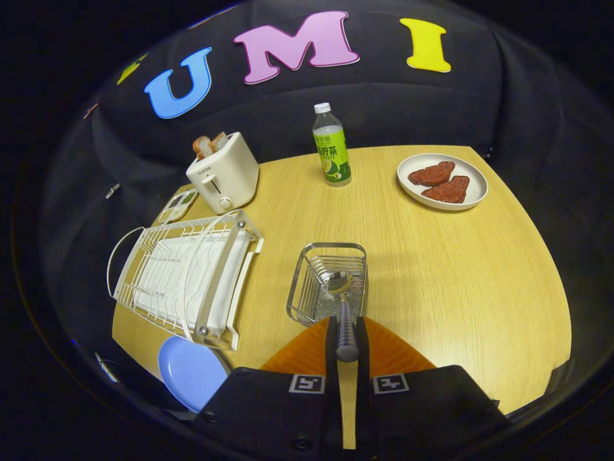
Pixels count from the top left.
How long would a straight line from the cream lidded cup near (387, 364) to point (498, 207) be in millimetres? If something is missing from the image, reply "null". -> null
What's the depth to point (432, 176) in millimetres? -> 380 millimetres.
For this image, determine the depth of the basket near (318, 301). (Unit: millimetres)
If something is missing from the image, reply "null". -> 272 millimetres.
